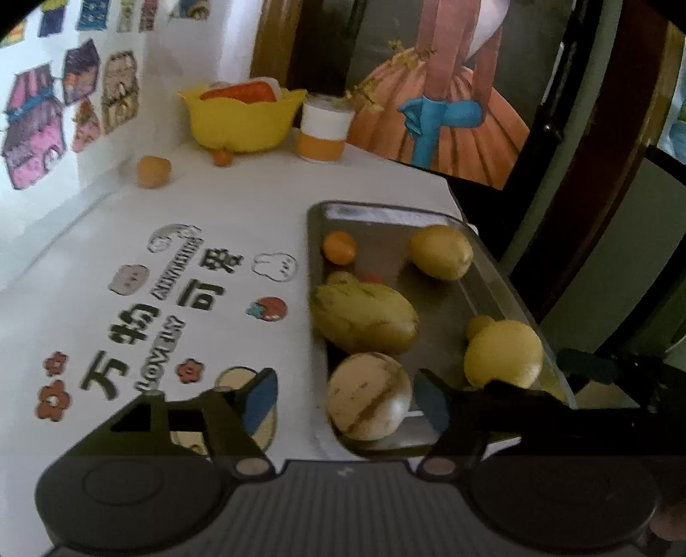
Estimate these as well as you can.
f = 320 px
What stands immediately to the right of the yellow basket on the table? A white cup with an orange band stands immediately to the right of the yellow basket.
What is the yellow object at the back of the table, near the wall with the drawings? A yellow basket or bowl
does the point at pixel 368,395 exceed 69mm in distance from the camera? yes
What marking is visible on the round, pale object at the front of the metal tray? It has a dark brownish streak across its pale surface.
